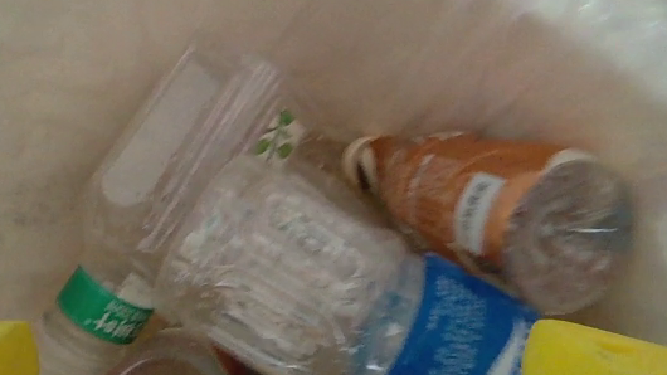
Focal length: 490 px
Question: Would telling the robot to swing its gripper leftward in the camera frame send it away from it or toward it, with respect to the bottle at (534, 215)?
Answer: away from it

Question: If a grasp were aimed at the exact centre of this view, on which side of the bottle at (534, 215) would the gripper close, left or right?
Answer: left

